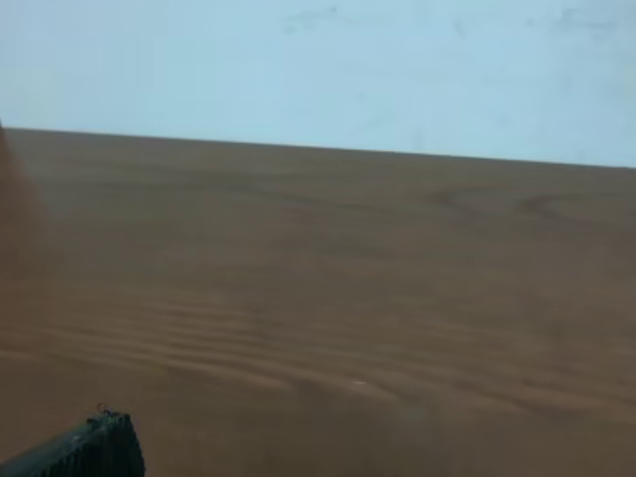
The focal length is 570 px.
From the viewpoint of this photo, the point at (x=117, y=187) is fifty-eight centimetres away.
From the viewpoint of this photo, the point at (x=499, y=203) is fifty-two centimetres away.
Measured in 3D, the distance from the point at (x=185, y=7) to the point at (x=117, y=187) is nineteen centimetres.
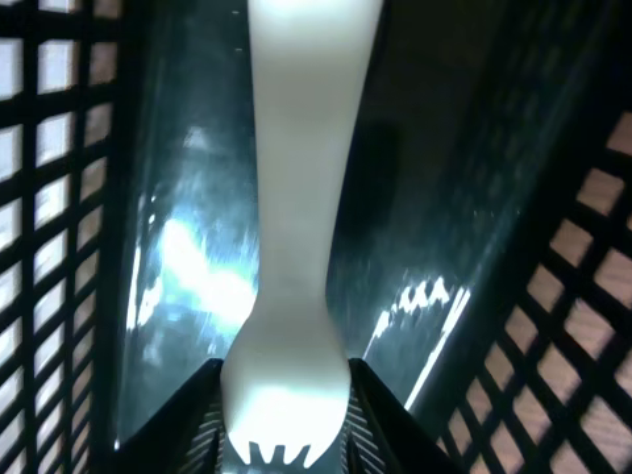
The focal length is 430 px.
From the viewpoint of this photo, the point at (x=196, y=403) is seven centimetres away.
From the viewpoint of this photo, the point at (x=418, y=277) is thirteen centimetres away.
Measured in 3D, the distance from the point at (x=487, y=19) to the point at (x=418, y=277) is seven centimetres.
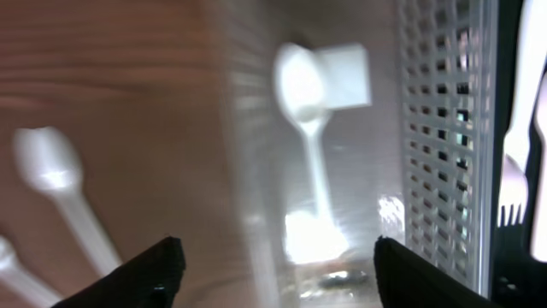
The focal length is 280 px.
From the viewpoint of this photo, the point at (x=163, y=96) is twenty-four centimetres away.
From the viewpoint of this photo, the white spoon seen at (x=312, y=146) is twenty-four centimetres away.
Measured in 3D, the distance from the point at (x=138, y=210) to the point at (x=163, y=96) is eleven centimetres.
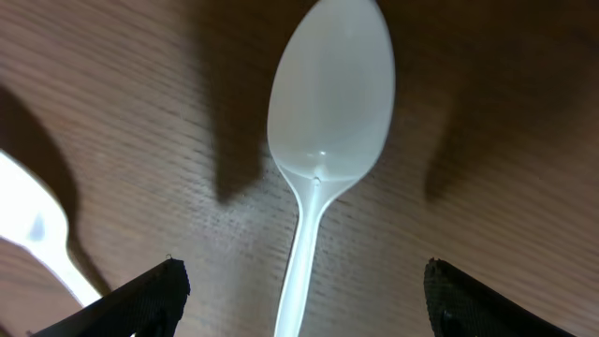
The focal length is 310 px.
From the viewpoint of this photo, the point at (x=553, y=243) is eleven centimetres away.
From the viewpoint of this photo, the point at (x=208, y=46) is nine centimetres away.
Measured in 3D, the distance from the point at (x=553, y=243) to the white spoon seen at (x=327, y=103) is ten centimetres.
